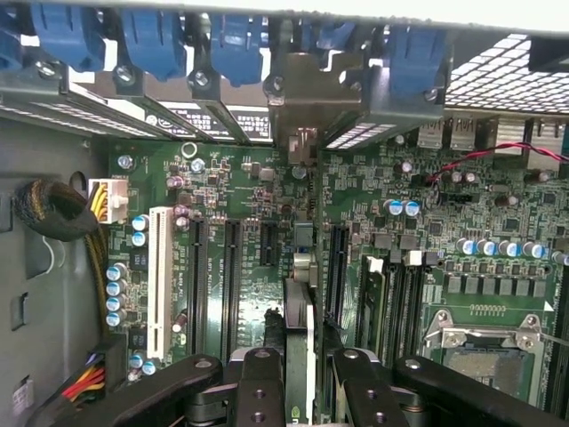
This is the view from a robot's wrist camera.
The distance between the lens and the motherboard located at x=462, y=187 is 204 mm.
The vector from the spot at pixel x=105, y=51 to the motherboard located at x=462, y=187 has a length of 192 mm.
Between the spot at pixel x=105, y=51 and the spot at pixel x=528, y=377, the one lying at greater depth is the spot at pixel x=528, y=377.
